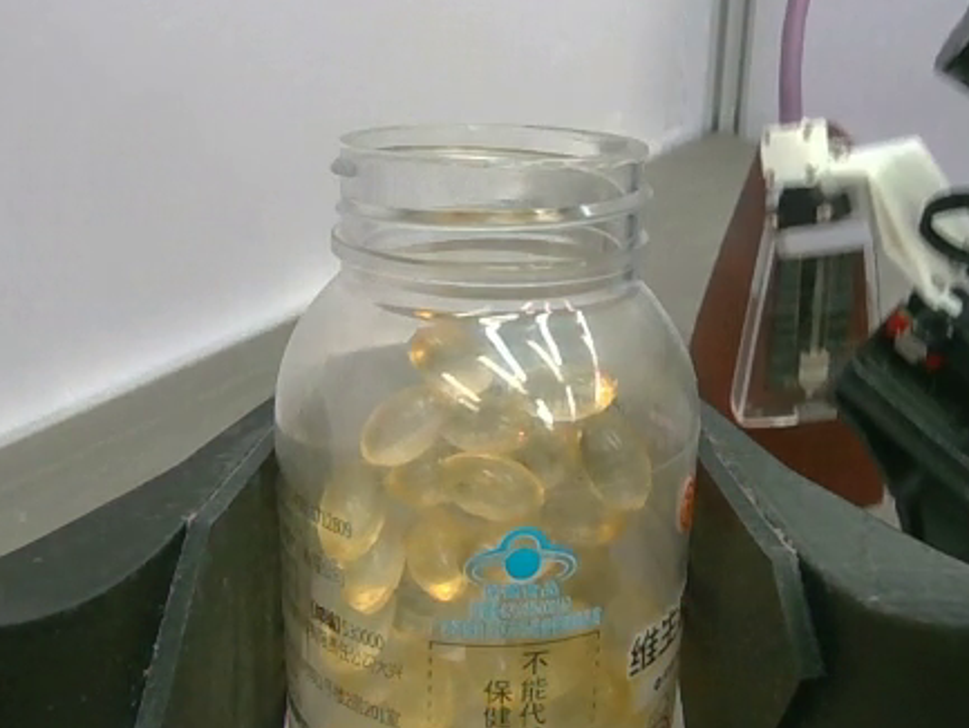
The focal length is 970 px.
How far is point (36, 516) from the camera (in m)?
0.55
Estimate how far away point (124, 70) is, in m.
0.58
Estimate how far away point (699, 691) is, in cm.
11.7
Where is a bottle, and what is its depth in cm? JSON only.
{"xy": [484, 377], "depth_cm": 9.6}
